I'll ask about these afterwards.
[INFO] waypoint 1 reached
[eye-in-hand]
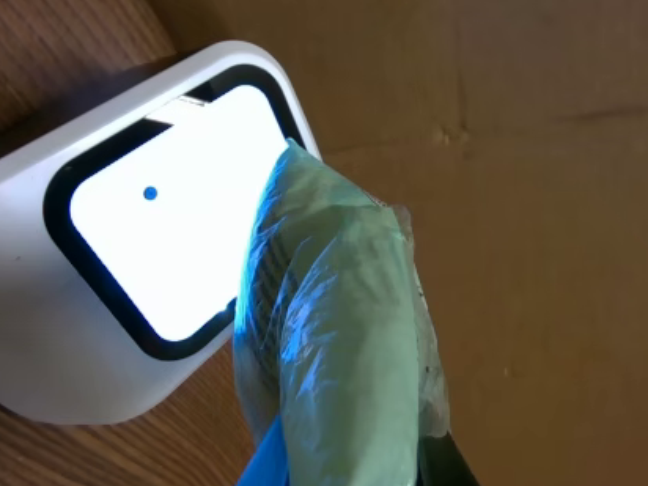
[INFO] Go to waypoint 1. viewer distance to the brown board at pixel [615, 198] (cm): 23.2
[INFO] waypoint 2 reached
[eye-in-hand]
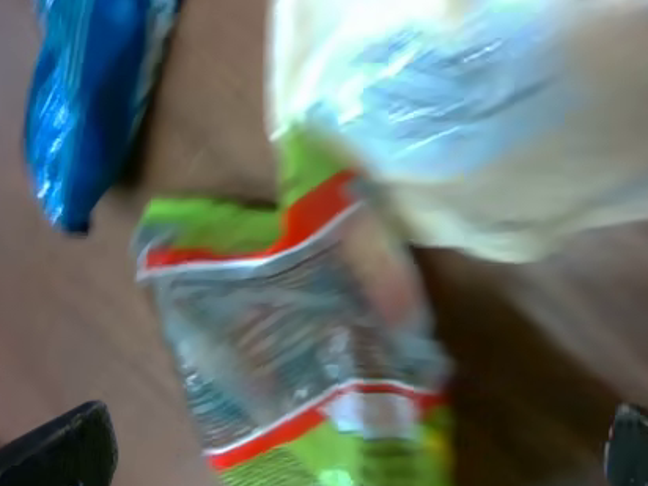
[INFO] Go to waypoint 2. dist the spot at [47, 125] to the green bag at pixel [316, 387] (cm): 14.7
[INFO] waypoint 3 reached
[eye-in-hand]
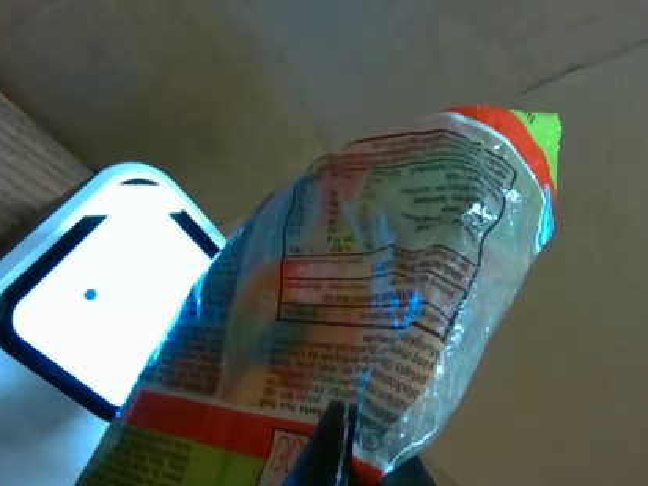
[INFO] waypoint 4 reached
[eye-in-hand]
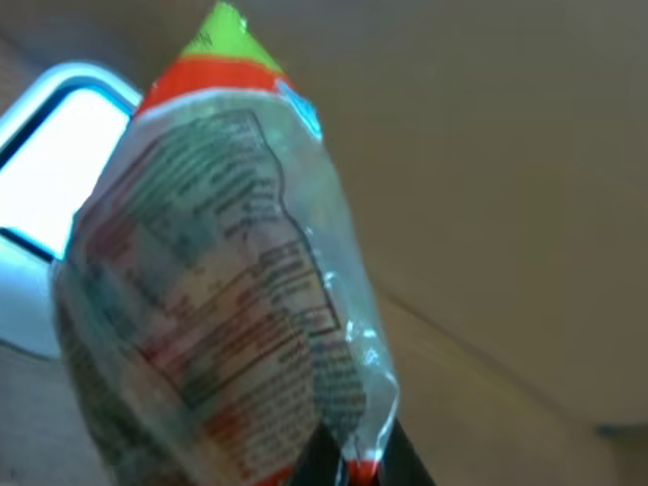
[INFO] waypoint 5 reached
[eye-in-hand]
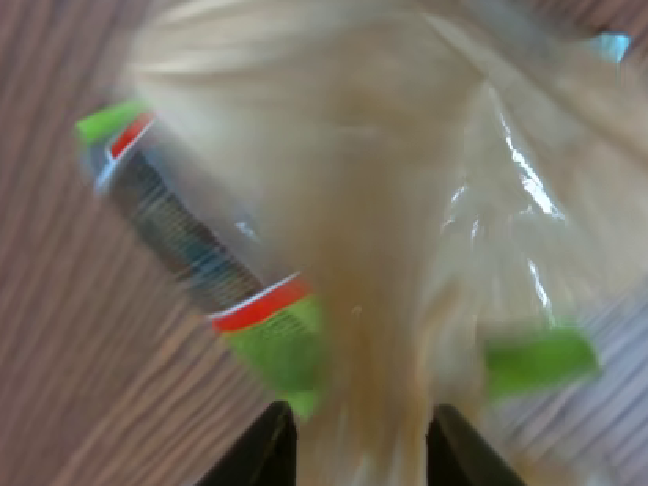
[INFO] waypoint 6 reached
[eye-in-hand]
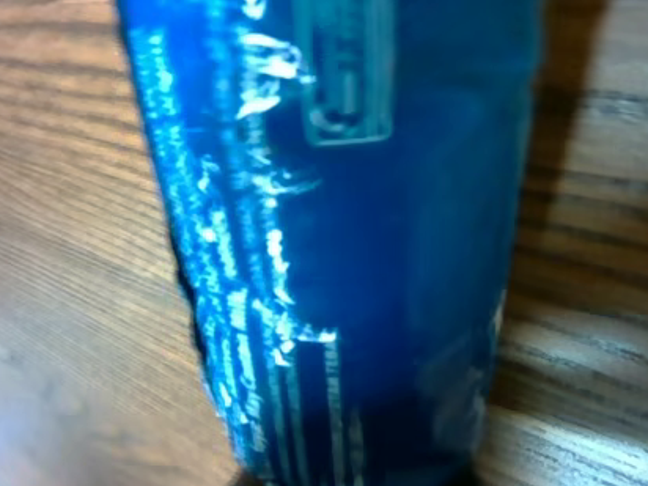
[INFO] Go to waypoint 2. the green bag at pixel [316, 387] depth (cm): 14.6
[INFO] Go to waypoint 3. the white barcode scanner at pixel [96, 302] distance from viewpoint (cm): 20.2
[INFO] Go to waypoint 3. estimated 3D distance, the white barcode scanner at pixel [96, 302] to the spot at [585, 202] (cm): 24.7
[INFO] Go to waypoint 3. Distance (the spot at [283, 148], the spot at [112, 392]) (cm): 15.0
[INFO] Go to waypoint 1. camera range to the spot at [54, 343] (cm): 15.0
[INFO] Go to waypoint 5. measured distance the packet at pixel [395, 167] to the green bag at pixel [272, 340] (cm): 9.8
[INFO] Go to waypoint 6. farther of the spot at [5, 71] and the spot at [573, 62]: spot at [5, 71]
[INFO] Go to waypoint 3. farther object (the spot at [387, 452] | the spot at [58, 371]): spot at [58, 371]
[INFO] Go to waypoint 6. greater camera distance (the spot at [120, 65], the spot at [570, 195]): spot at [120, 65]
